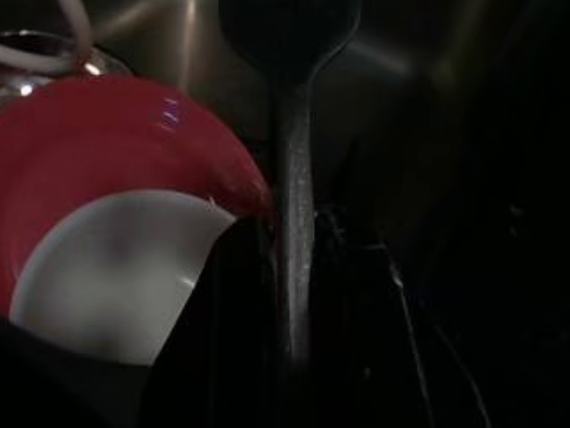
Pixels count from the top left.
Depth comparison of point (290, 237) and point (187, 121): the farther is point (187, 121).
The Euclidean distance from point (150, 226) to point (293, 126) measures 34 cm.
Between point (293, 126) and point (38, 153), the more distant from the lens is point (38, 153).
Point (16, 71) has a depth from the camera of 47 cm.
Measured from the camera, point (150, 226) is 43 cm away.
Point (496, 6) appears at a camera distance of 55 cm.
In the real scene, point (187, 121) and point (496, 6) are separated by 26 cm, point to point.
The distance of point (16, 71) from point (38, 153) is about 8 cm.
